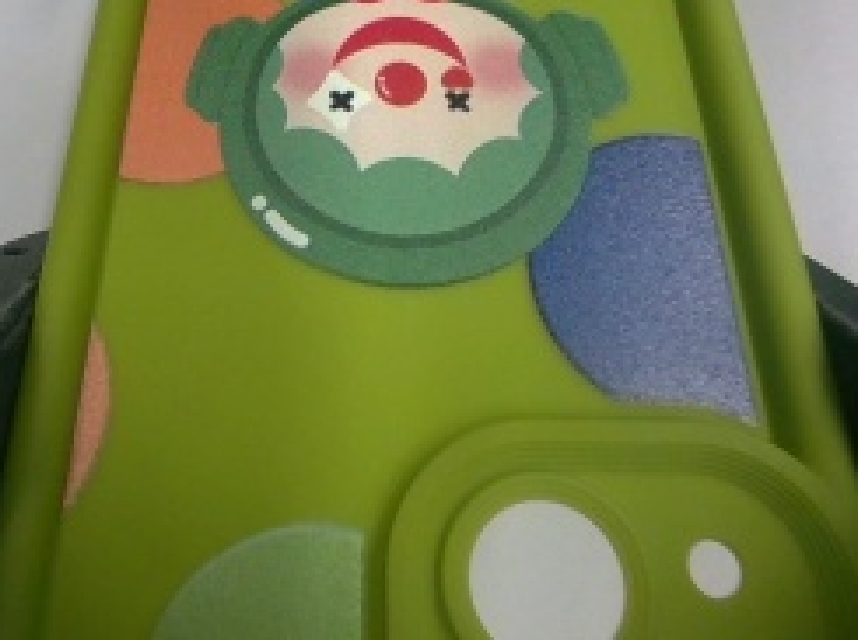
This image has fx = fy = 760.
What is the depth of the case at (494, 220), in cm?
7.3
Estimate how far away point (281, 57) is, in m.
0.08
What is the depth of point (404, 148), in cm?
7.8
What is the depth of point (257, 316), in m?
0.07
